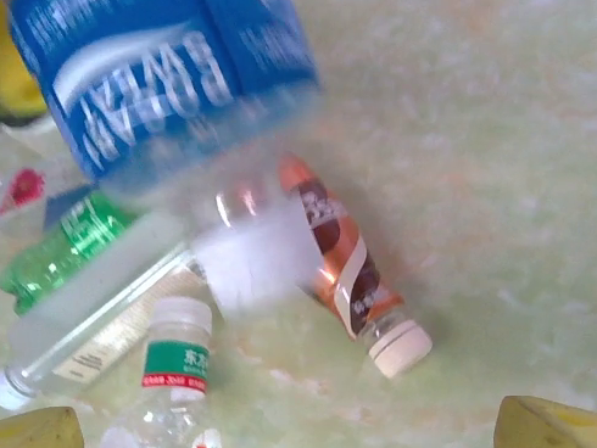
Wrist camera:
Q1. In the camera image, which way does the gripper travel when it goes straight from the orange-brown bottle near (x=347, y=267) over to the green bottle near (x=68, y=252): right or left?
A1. left

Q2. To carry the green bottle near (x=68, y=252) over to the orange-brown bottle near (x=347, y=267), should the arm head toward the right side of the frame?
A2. yes

